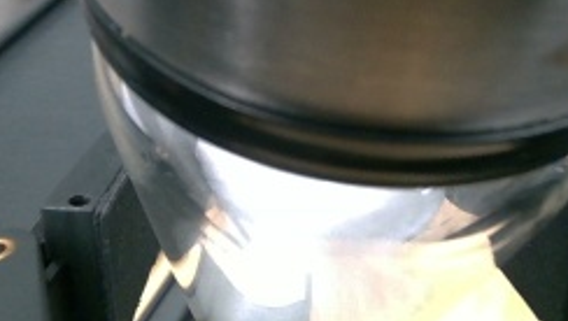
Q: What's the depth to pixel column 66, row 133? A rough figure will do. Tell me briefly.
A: About 5 feet from the camera.
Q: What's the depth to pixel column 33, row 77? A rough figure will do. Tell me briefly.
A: About 5 feet from the camera.
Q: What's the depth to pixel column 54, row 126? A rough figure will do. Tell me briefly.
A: About 5 feet from the camera.
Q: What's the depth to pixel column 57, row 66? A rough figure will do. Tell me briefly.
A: About 5 feet from the camera.
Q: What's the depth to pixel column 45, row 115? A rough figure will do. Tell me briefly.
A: About 5 feet from the camera.
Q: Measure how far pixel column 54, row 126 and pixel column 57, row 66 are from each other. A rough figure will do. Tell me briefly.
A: About 1 foot apart.
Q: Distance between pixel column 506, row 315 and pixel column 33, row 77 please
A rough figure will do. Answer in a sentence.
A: That's roughly 5 feet.
